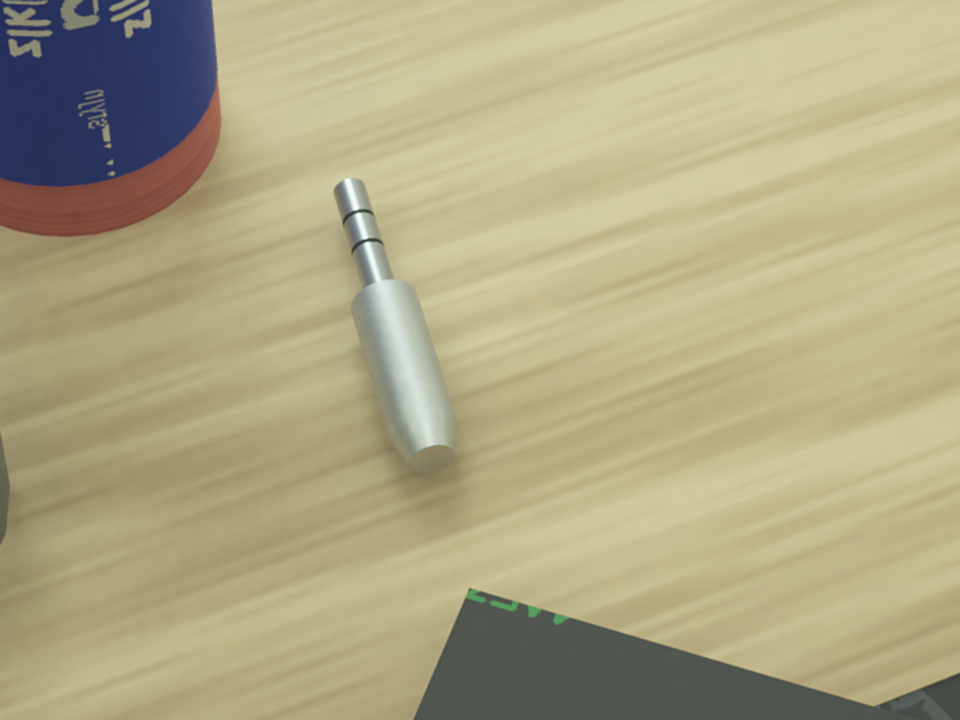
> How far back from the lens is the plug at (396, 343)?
I'd estimate 62.6 cm.
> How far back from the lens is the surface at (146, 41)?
I'd estimate 62.5 cm.
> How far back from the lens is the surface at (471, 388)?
I'd estimate 63.6 cm.
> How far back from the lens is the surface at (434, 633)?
I'd estimate 60.2 cm.
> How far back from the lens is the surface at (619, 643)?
I'd estimate 59.0 cm.
